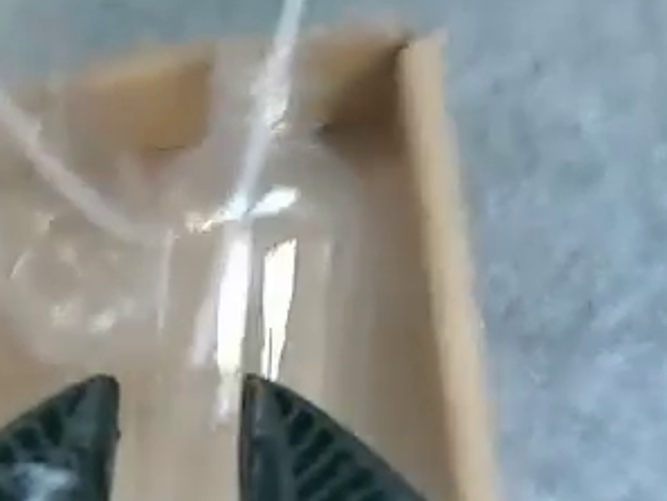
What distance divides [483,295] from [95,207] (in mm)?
84

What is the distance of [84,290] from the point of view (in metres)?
0.22

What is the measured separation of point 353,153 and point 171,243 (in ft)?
0.14

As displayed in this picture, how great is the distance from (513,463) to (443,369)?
43 mm

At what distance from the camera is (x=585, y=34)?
21.6cm

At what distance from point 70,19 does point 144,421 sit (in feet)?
0.31

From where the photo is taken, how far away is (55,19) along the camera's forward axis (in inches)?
9.08

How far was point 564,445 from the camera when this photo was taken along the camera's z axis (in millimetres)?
204

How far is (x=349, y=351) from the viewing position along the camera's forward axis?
21.0 cm

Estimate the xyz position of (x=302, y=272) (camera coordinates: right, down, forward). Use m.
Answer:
(-0.007, 0.005, 0.213)

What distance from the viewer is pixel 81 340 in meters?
0.22

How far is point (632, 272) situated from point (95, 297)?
110mm

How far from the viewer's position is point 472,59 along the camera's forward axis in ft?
0.71

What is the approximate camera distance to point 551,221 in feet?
0.69

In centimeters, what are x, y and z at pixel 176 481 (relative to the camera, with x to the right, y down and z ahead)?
(-3.2, 4.8, 20.8)

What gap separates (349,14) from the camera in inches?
8.77

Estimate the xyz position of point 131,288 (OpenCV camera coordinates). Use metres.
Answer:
(-0.044, 0.008, 0.216)

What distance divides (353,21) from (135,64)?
2.27 inches
